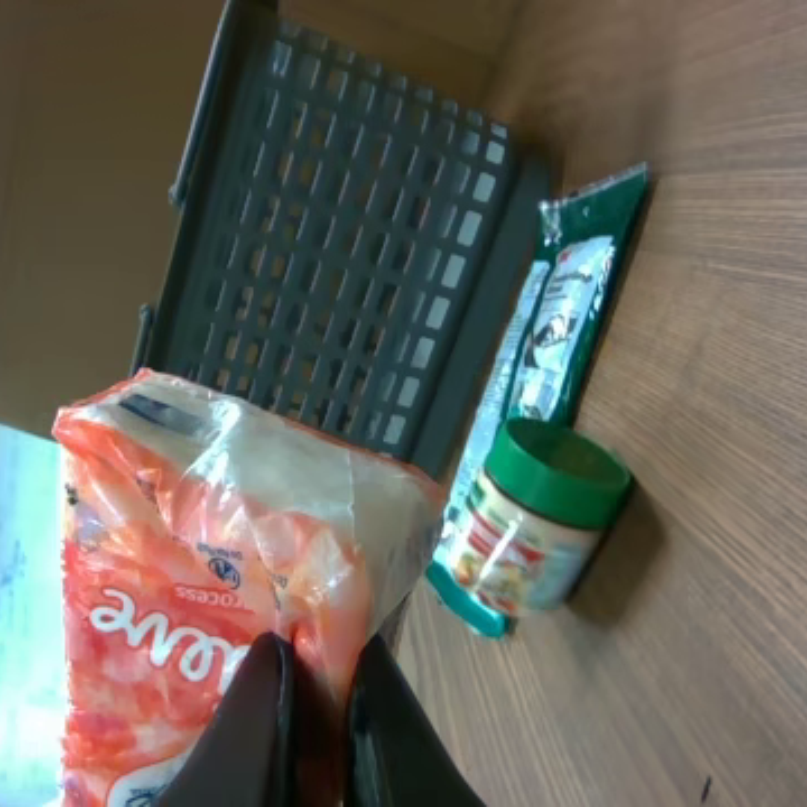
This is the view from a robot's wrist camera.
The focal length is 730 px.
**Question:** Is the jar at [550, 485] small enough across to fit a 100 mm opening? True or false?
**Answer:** true

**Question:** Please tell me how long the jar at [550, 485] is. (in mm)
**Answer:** 95 mm

